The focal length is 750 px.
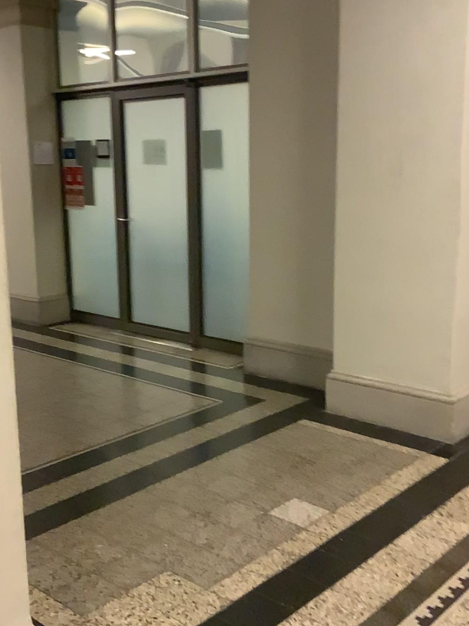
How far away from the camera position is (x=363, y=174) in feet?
14.1

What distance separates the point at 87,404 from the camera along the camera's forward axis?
4.72m

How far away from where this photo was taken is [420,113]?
400 cm

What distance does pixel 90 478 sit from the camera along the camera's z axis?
11.9ft

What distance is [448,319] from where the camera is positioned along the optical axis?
13.1 feet

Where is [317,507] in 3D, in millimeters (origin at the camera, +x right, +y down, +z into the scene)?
(369, 863, 3366)

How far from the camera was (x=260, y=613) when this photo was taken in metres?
2.57

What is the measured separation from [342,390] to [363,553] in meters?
1.66

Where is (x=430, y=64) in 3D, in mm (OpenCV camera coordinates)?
(1022, -1294, 3915)

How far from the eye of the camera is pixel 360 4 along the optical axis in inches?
163

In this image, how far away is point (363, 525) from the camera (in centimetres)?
321

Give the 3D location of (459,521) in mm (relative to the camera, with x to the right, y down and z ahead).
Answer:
(955, 885, 3225)

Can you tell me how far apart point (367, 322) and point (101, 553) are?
216 centimetres

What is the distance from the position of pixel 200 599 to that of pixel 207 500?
2.62 feet

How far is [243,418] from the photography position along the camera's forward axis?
448cm
